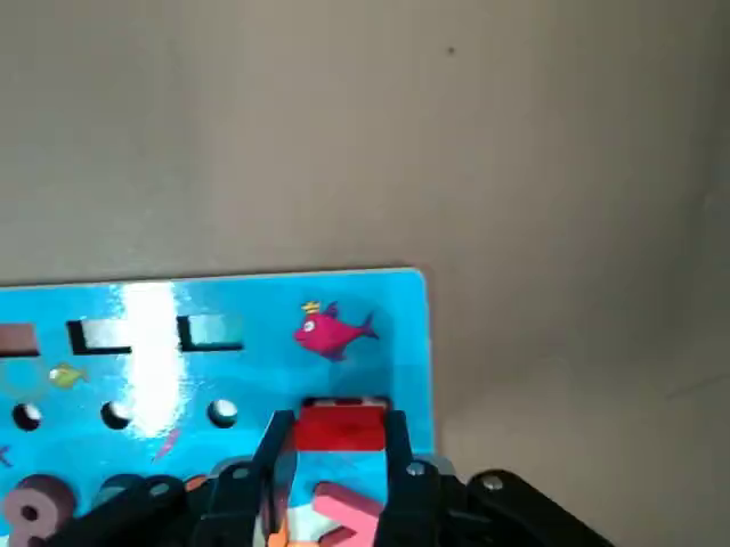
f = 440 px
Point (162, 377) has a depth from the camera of 6.8 in.
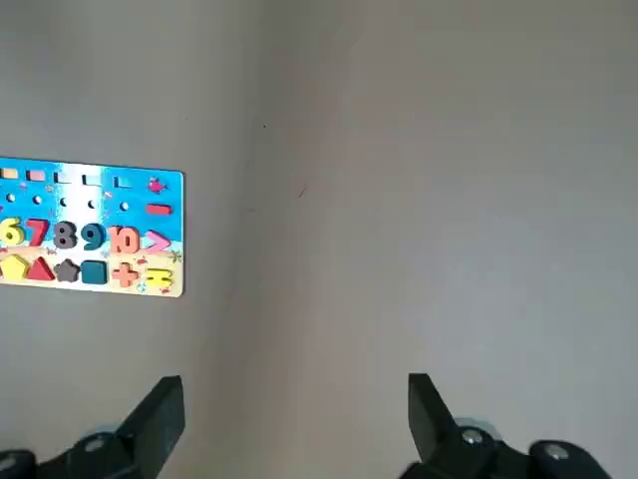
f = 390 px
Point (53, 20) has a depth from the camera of 19.2 in.
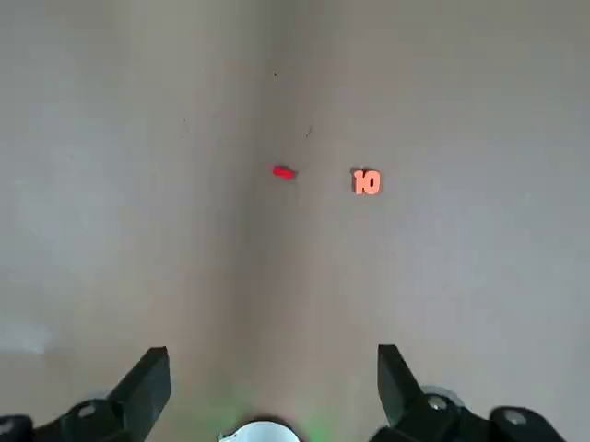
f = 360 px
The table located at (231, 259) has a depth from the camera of 24.1 in.
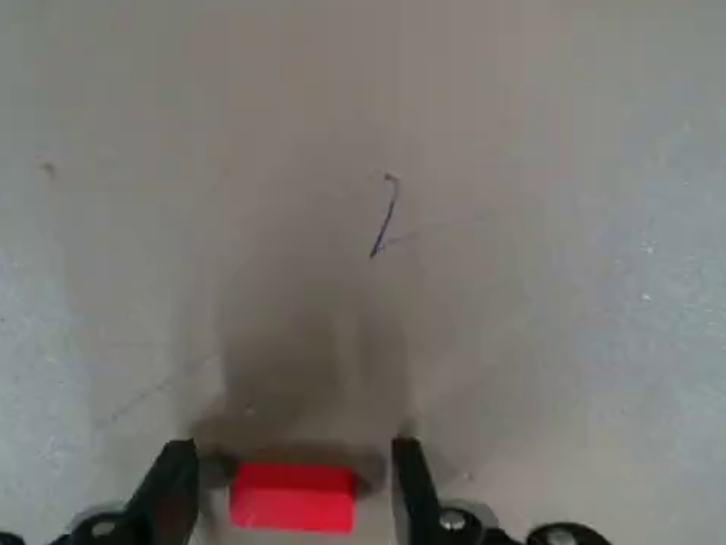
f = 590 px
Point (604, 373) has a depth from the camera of 5.9 in.
